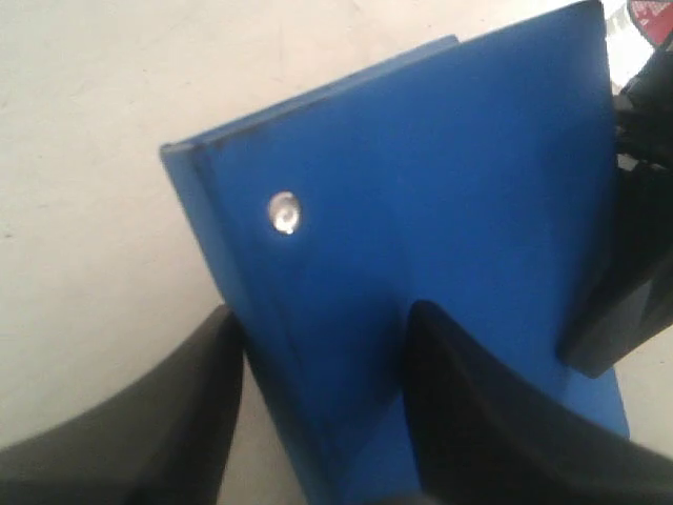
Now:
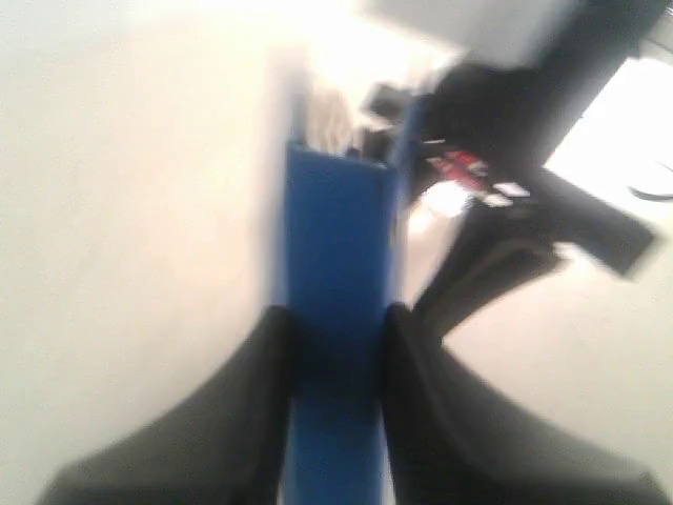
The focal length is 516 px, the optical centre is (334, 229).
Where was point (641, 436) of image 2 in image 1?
out of view
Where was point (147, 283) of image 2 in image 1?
[238, 51]
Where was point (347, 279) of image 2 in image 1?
moved
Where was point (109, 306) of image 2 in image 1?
[188, 67]
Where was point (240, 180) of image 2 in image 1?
out of view
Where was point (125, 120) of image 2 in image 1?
out of view
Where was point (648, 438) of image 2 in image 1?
out of view
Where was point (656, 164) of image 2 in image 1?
out of view
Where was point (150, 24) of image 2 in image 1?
out of view
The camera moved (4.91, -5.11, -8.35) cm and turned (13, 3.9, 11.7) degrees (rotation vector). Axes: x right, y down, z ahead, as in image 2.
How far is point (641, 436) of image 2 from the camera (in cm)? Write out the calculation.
In image 1: out of view, so can't triangulate
Depth ≈ 38.4 cm
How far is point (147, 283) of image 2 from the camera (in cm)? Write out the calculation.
In image 1: (238, 51)
Lens distortion: small
Corrected for the turn = (238, 51) rotated by (-13, -3.9, -11.7) degrees = (185, 197)
Shift in y = 197 − 283 = -86 px
Pixels from centre = 197 − 229 = -32 px
Depth = (focal length × move down − pixels from centre × move ahead) ÷ shift = (516 × (-5.11) − (-32) × (-8.35)) ÷ (-86) = (-2636.76 − 267.2) ÷ (-86) = -2903.96 ÷ (-86) = 33.8 cm
